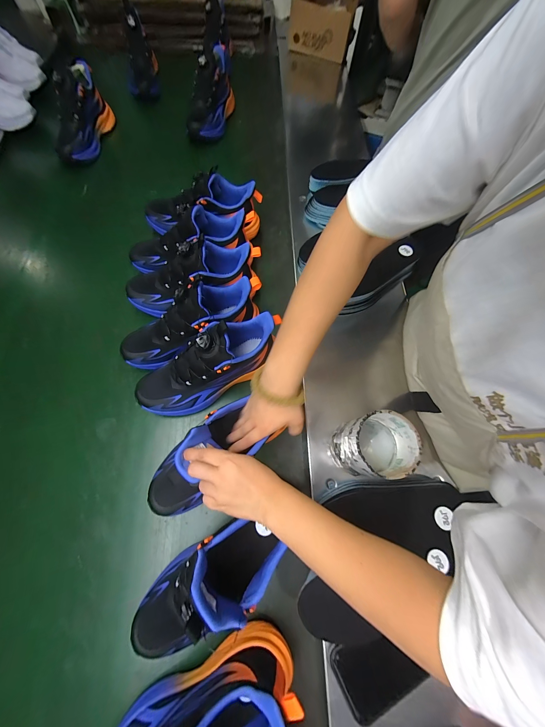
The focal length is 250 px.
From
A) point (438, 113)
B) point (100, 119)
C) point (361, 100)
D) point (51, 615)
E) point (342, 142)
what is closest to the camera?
point (438, 113)

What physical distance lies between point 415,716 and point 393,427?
0.35 meters

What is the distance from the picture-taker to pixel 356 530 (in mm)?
244

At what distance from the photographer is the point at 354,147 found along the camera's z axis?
1.14 m

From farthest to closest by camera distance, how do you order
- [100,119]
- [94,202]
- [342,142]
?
[342,142], [94,202], [100,119]

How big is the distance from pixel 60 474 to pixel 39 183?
32.78 inches

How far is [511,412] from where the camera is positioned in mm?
192

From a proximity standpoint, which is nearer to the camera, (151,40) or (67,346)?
(67,346)

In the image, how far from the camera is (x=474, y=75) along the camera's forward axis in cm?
15.7

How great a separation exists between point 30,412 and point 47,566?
0.26m

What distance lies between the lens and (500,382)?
196mm

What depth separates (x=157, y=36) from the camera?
0.92 metres

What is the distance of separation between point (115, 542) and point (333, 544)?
0.35 meters

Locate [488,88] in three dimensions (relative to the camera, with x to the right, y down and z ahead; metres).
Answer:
(0.131, -0.167, 0.153)

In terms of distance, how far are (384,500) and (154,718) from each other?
369 millimetres

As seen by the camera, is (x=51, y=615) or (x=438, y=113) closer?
(x=438, y=113)

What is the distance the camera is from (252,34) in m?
0.97

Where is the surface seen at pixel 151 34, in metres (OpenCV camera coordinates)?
(-0.436, -1.180, 0.906)

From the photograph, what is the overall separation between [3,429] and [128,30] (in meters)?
1.10

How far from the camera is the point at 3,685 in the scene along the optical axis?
0.33 meters

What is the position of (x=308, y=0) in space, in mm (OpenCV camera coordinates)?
(119, -1212, 842)

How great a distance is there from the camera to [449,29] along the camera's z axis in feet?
1.64

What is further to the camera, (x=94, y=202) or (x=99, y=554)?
(x=94, y=202)
